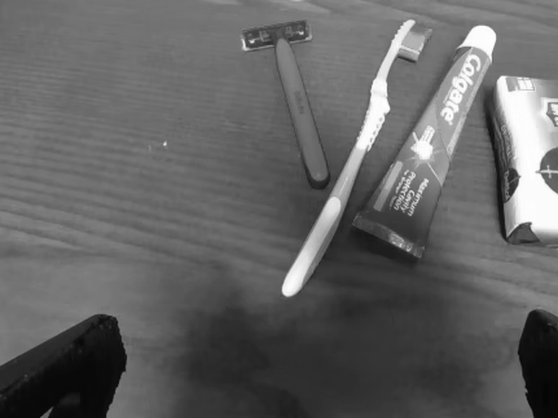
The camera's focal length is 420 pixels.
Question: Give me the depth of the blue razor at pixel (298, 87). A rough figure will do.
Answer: 9 inches

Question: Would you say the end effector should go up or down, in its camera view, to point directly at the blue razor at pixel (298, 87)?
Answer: up

